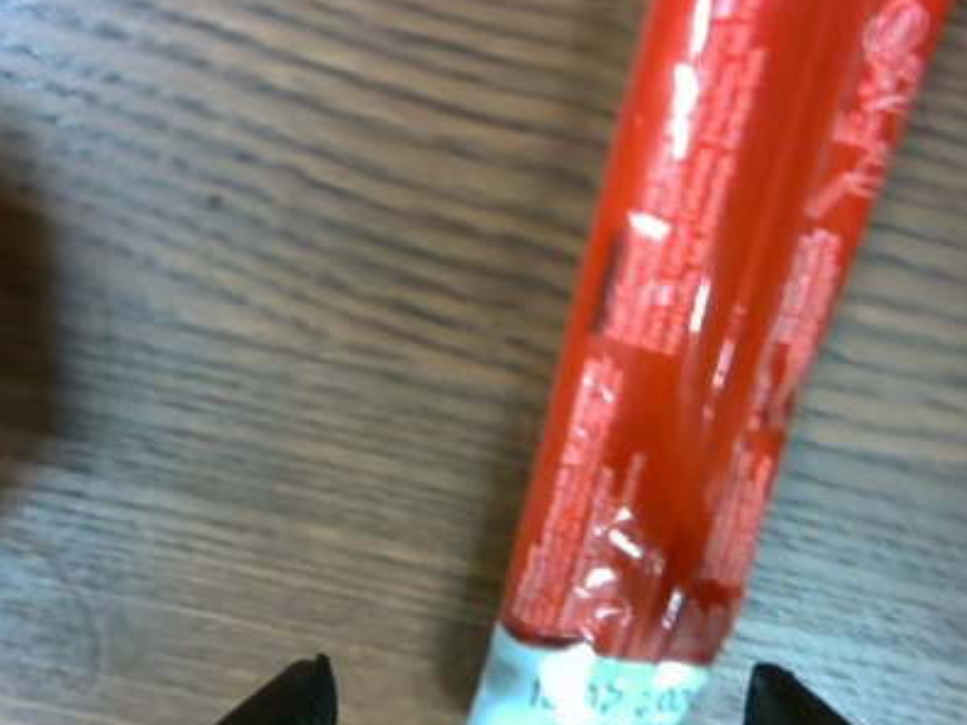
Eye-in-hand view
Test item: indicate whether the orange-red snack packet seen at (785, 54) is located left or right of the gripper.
Right for the orange-red snack packet seen at (785, 54).

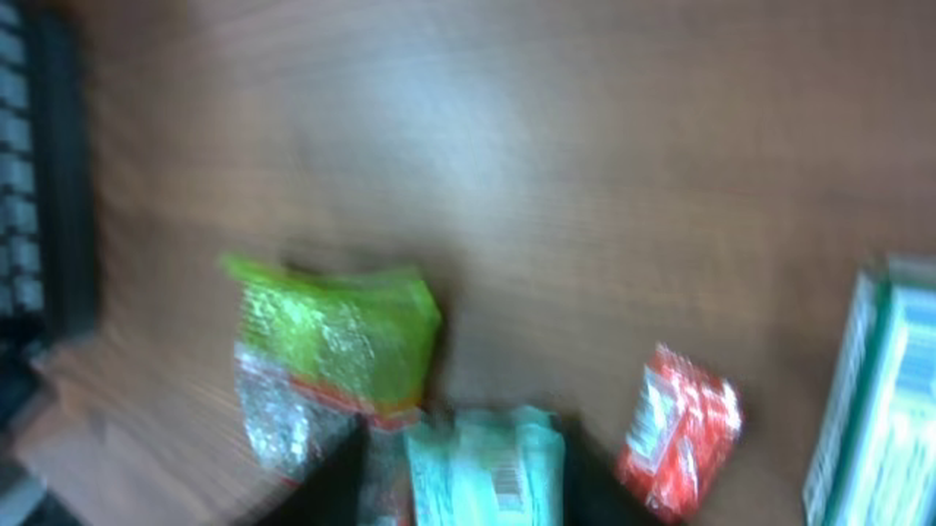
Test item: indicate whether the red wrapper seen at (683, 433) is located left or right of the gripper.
Right for the red wrapper seen at (683, 433).

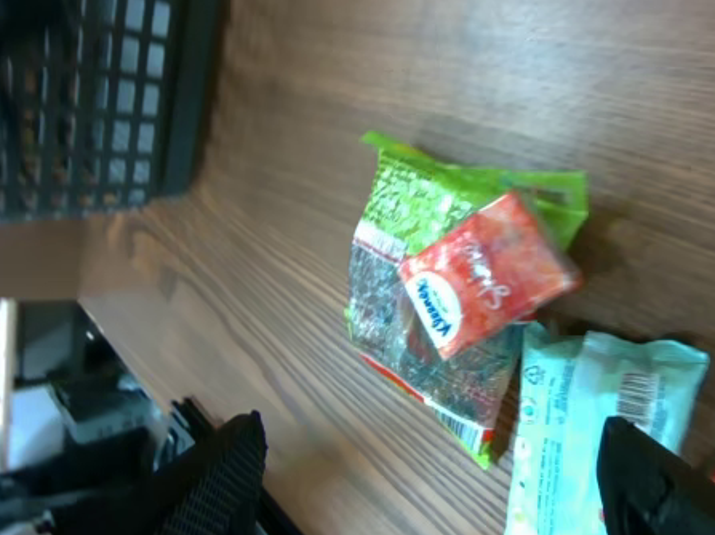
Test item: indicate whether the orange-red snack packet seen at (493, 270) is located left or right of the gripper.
Right for the orange-red snack packet seen at (493, 270).

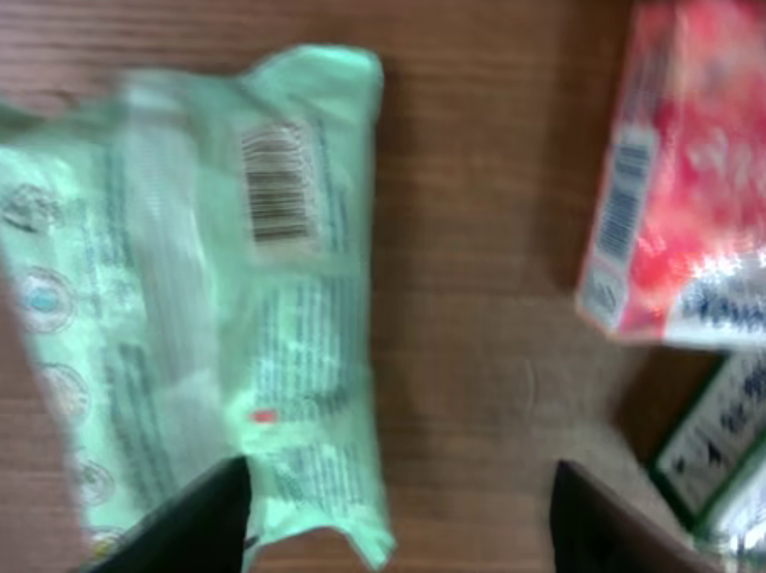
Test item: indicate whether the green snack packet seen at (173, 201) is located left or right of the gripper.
Left for the green snack packet seen at (173, 201).

